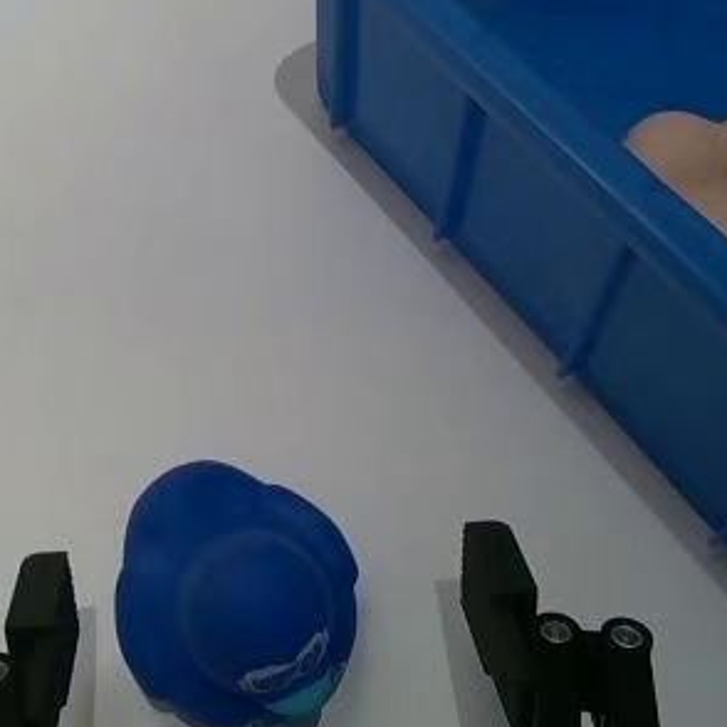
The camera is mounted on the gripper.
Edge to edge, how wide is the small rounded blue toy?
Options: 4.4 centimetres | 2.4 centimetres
4.4 centimetres
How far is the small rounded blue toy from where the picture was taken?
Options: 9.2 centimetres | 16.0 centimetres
16.0 centimetres
